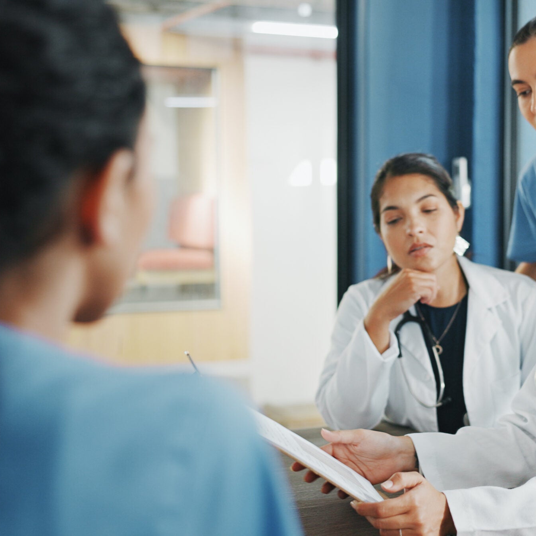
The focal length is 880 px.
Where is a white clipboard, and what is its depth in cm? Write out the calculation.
Location: (316, 460)
Endpoints: (250, 410), (379, 500)
Apparent size = √((379 - 250)² + (500 - 410)²) = 157 px
Real size ≈ 22.0 cm
Depth = focal length · real size / apparent size = 880 · 22.0 / 157 = 123.3 cm
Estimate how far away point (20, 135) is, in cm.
70.2
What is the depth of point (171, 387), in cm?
72.8
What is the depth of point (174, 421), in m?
0.72
